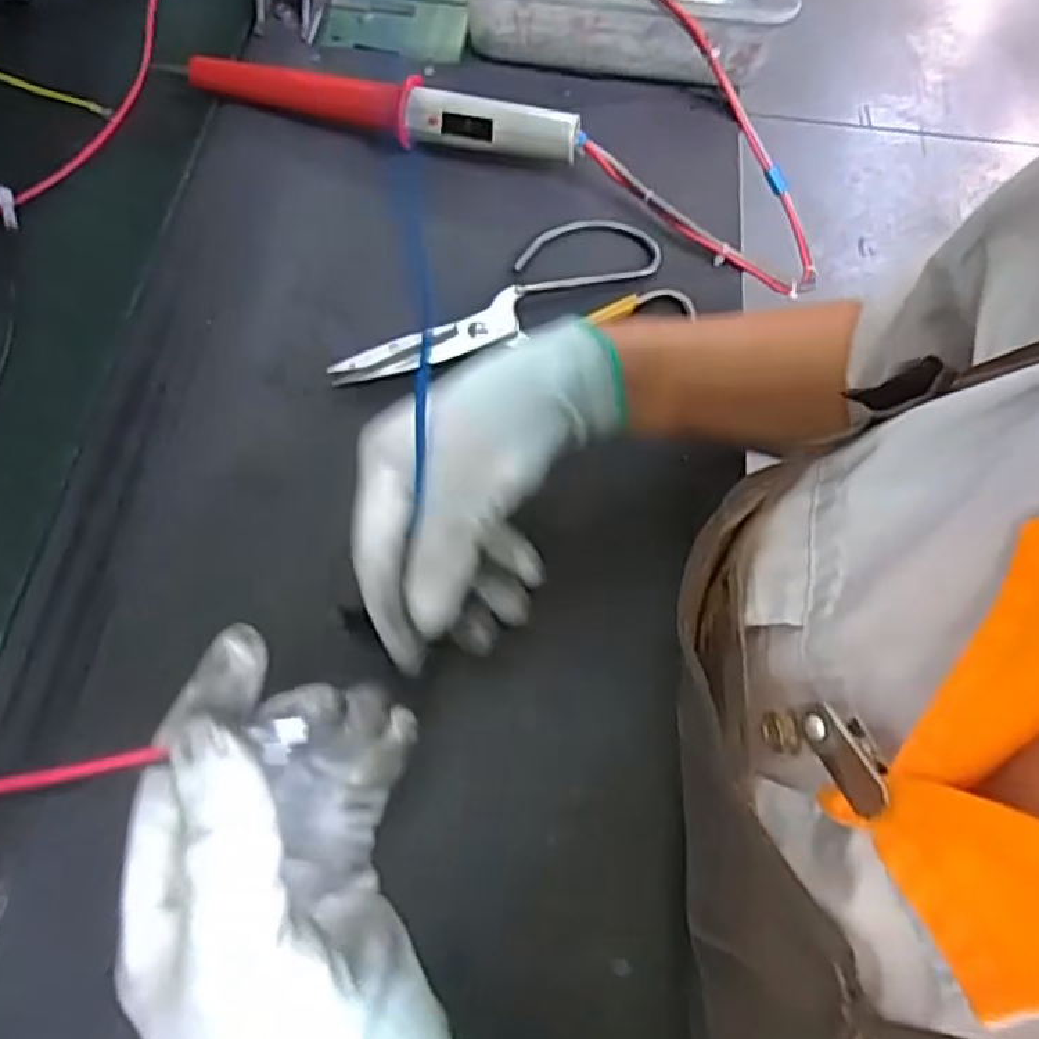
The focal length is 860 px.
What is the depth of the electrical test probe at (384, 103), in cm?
53.4
